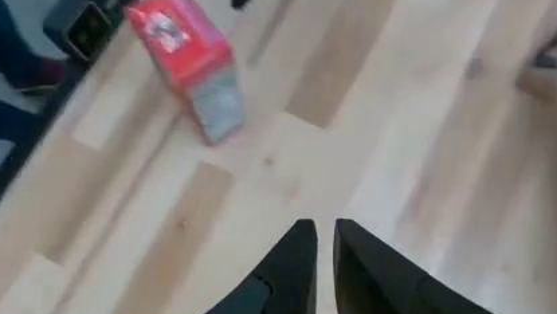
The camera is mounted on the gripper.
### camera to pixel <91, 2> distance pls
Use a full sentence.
From where the picture was taken, pixel <91, 2> is about 38.4cm away.

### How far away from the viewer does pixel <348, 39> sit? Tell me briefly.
Judging by eye, pixel <348, 39> is 41.1cm from the camera.

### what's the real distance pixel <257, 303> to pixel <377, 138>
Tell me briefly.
The straight-line distance between pixel <257, 303> and pixel <377, 138> is 33.2cm.

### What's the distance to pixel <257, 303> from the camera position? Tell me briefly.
Pixel <257, 303> has a depth from the camera of 6.4cm.

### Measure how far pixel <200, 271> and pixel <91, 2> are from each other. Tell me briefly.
The 3D distance between pixel <200, 271> and pixel <91, 2> comes to 25.3cm.

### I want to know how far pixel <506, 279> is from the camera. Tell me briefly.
In this image, the depth of pixel <506, 279> is roughly 34.3cm.

